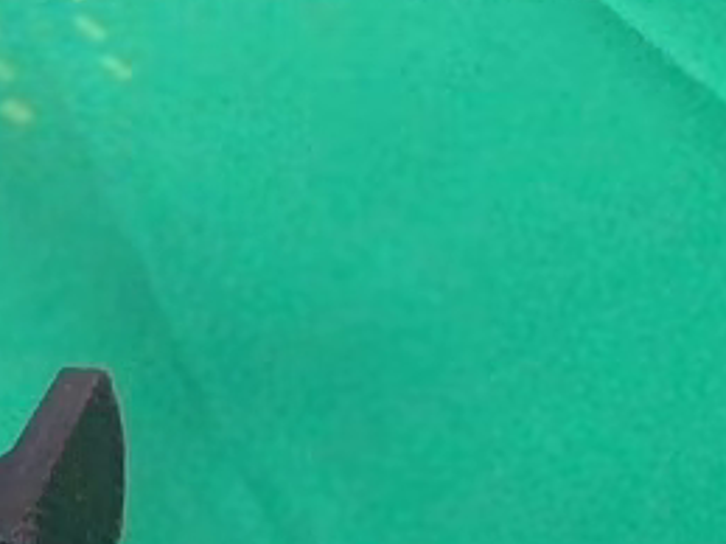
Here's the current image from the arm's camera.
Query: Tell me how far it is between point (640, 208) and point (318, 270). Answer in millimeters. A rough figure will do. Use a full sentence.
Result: In the real scene, point (640, 208) and point (318, 270) are separated by 185mm, point to point.
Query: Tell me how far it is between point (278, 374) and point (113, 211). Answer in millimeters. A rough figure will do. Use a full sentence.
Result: In the real scene, point (278, 374) and point (113, 211) are separated by 196mm, point to point.
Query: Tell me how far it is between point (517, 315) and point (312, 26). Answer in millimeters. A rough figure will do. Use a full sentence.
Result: In the real scene, point (517, 315) and point (312, 26) are separated by 315mm, point to point.
